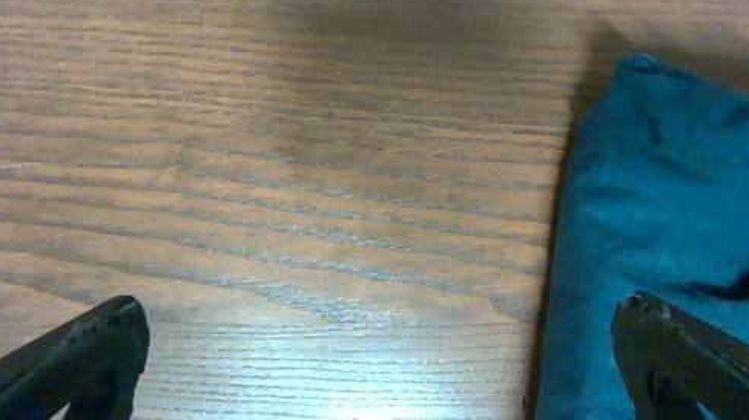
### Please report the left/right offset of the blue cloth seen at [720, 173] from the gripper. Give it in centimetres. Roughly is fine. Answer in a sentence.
The left-right offset of the blue cloth seen at [720, 173] with respect to the end effector is 13 centimetres right.

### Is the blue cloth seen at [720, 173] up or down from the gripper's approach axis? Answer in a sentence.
In the gripper's frame, pointing straight at the blue cloth seen at [720, 173] requires the gripper to move down.

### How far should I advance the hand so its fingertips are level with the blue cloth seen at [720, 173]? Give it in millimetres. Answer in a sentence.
Projected onto the approach axis, the distance from the fingertips to the blue cloth seen at [720, 173] comes to 95 millimetres.

